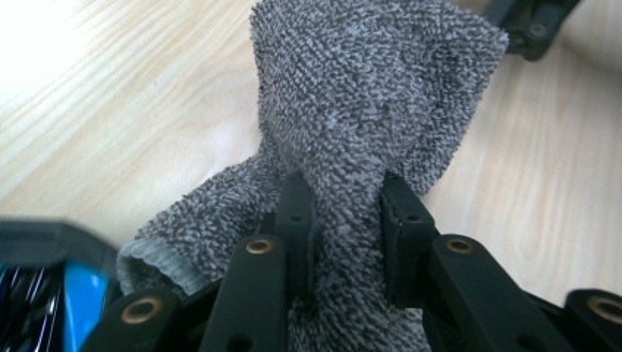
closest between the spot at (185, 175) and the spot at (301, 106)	the spot at (301, 106)
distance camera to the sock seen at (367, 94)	0.093 m
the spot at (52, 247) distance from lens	0.097 m
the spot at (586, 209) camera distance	0.179 m
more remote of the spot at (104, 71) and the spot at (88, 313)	the spot at (104, 71)
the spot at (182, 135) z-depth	0.153 m
